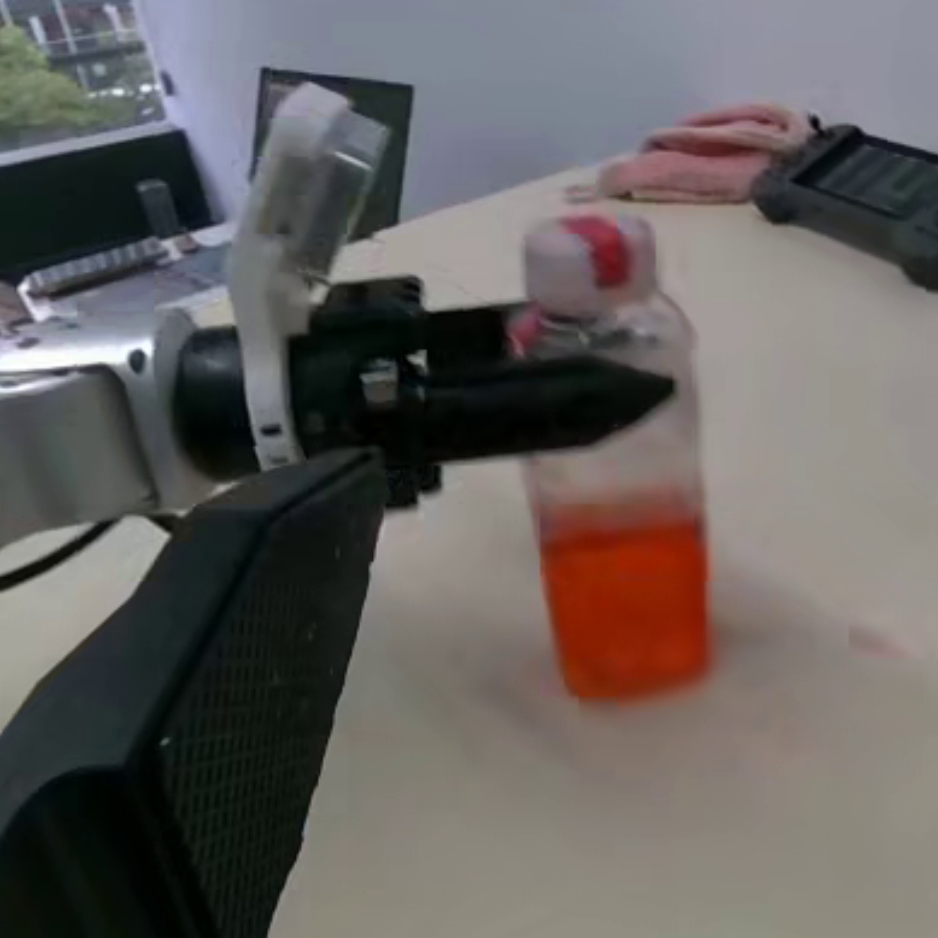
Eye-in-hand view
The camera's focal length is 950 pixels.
Prompt: Length of the straight line joining the white ribbed cap near <587, 261> and the bottle near <620, 502>? Reply in plain English.
Response: That's roughly 7.2 centimeters.

Prompt: What width must the gripper clear to close on the white ribbed cap near <587, 261>? Reply in plain English.
Response: Around 3.5 centimeters across.

Prompt: the depth at the bottle near <620, 502>? Reply in plain English.
Response: 28.0 centimeters or so.

Prompt: Estimate the camera's range to the white ribbed cap near <587, 261>. Reply in plain English.
Response: About 25.6 centimeters from the camera.

